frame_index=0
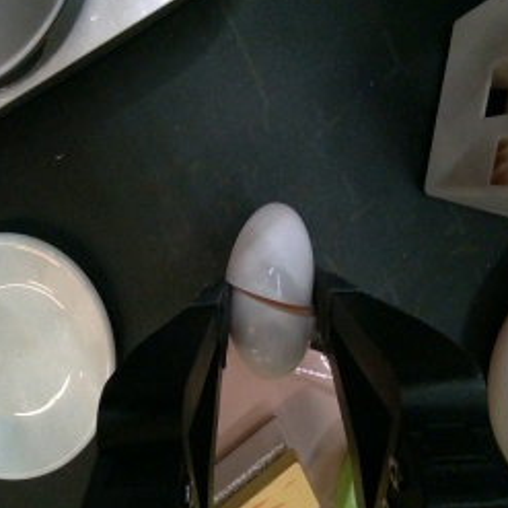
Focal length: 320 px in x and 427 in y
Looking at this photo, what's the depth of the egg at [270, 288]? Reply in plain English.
123 millimeters or so.
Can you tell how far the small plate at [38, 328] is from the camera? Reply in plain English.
Maybe 160 millimeters.
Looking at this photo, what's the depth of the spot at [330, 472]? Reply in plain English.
196 millimeters from the camera.
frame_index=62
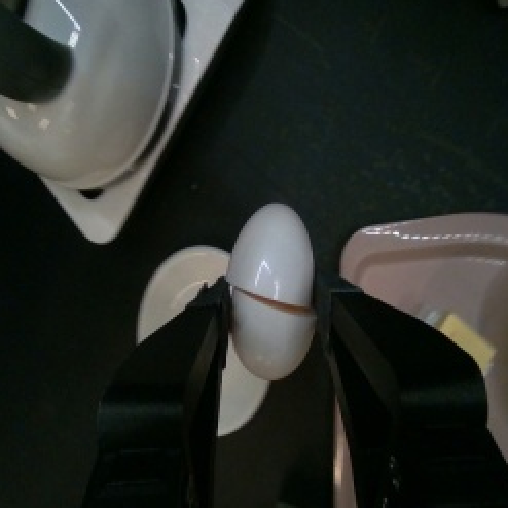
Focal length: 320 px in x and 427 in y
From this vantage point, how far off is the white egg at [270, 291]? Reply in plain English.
Estimated at 121 millimeters.
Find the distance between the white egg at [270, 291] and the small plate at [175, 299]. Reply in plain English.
114 millimeters or so.
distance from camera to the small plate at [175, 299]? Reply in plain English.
Approximately 219 millimeters.
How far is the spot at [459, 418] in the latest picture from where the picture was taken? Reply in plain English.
It's roughly 71 millimeters from the lens.
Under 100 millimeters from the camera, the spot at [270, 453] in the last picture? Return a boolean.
False
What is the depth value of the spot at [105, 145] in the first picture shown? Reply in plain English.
163 millimeters or so.
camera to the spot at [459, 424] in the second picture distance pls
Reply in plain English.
71 millimeters from the camera.
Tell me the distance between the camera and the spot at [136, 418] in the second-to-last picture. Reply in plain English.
I'd say 71 millimeters.
